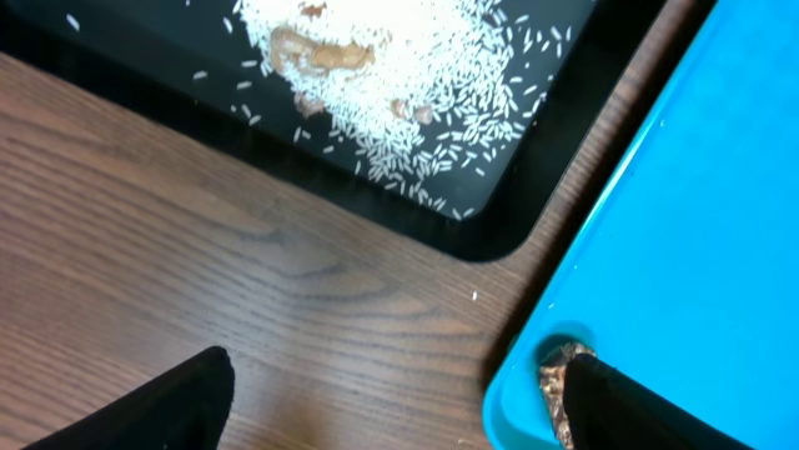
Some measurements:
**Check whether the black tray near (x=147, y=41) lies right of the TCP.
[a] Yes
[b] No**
[b]

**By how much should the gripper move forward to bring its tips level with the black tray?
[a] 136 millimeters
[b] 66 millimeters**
[a]

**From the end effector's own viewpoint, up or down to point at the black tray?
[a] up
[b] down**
[a]

